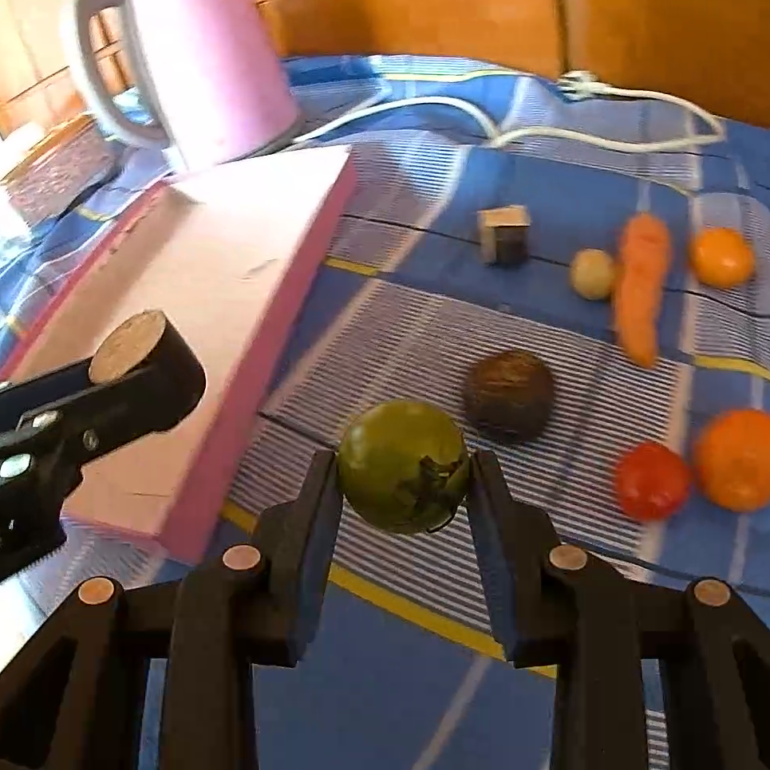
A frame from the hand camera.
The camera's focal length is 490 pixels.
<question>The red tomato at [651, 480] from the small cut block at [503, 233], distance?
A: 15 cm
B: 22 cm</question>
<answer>A: 15 cm</answer>
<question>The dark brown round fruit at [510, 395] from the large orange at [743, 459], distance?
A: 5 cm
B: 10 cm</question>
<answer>B: 10 cm</answer>
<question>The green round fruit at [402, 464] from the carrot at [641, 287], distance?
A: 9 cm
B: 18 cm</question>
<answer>B: 18 cm</answer>
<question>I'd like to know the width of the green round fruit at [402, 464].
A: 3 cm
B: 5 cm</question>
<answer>A: 3 cm</answer>
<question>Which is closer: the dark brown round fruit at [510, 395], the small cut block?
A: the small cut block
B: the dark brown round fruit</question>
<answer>B: the dark brown round fruit</answer>
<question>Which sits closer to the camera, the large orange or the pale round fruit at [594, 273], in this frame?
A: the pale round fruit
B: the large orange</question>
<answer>B: the large orange</answer>
